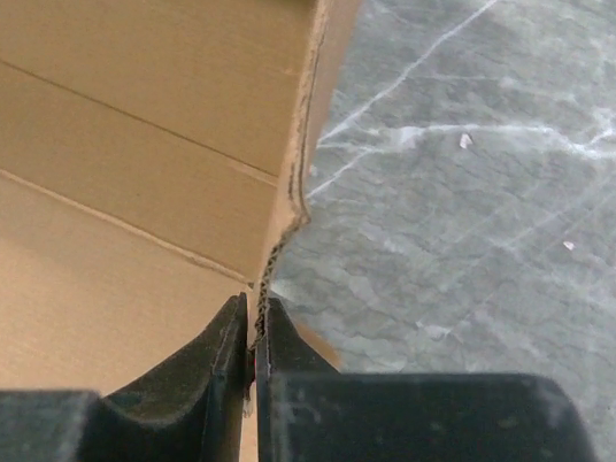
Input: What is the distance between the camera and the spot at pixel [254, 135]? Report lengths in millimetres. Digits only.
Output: 244
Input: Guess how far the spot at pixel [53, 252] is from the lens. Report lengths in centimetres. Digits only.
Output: 24.8
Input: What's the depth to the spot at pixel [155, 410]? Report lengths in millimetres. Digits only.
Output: 65
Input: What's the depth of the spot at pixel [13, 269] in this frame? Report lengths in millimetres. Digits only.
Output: 244
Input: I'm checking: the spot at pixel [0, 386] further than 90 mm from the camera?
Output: Yep
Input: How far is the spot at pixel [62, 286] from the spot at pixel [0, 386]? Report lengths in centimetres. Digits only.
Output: 5.6
